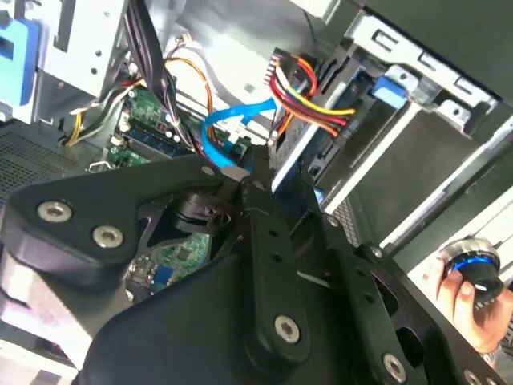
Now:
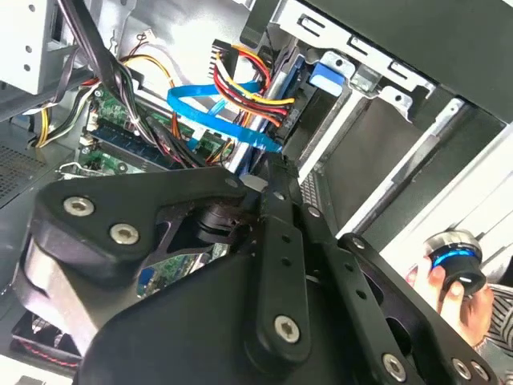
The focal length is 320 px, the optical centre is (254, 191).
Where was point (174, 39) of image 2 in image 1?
[211, 43]
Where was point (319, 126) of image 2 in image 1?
[373, 136]
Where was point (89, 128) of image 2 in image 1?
[122, 129]
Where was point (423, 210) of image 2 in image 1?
[472, 220]
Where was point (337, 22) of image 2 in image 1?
[411, 39]
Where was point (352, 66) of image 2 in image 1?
[415, 80]
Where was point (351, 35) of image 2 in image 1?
[422, 51]
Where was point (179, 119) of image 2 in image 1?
[215, 123]
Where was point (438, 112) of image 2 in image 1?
[497, 127]
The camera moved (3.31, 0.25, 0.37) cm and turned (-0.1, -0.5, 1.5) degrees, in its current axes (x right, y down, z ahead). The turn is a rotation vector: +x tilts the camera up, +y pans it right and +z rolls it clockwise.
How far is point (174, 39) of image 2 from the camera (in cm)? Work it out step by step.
In image 1: (211, 43)
Lens distortion: small
With the camera's turn undone = (211, 43) rotated by (0.1, 0.5, -1.5) degrees = (210, 44)
Parallax in x = 210 - 174 = 36 px
Pixels from centre = 210 - 254 = -44 px
Depth = (focal length * move right - pixels from centre * move ahead) / parallax = (320 * 3.31 - (-44) * 0.37) / 36 = (1059.2 - (-16.28)) / 36 = 1075.48 / 36 = 29.9 cm
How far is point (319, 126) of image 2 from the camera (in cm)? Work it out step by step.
In image 1: (373, 136)
Lens distortion: small
With the camera's turn undone = (373, 136) rotated by (0.1, 0.5, -1.5) degrees = (375, 132)
Parallax in x = 375 - 319 = 56 px
Pixels from centre = 375 - 254 = 121 px
Depth = (focal length * move right - pixels from centre * move ahead) / parallax = (320 * 3.31 - 121 * 0.37) / 56 = (1059.2 - 44.77) / 56 = 1014.43 / 56 = 18.1 cm
